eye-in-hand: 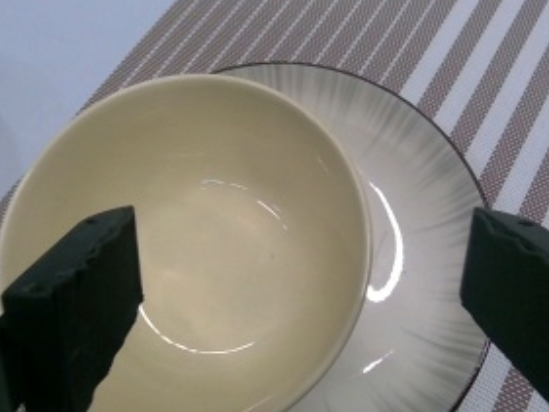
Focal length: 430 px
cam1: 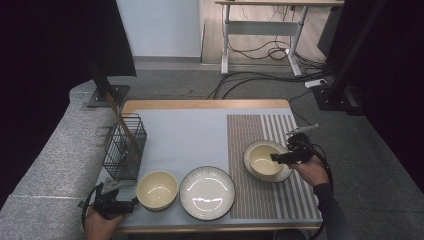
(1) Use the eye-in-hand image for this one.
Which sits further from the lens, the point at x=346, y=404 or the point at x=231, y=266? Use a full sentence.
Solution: Given the point at x=231, y=266 and the point at x=346, y=404, the farther one from the lens is the point at x=231, y=266.
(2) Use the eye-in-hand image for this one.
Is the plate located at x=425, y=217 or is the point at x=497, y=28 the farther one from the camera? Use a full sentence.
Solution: From the camera's viewpoint, the farther of the plate located at x=425, y=217 and the point at x=497, y=28 is the point at x=497, y=28.
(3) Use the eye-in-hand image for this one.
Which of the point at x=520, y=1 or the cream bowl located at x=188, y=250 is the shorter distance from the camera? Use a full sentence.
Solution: Of the point at x=520, y=1 and the cream bowl located at x=188, y=250, the one in front from the camera's view is the cream bowl located at x=188, y=250.
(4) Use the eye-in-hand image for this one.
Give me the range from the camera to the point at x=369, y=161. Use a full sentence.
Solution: The camera sees the point at x=369, y=161 at a depth of 20.9 centimetres.
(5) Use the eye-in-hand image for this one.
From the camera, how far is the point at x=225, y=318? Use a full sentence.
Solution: Seen from the camera, the point at x=225, y=318 lies at a depth of 19.4 centimetres.
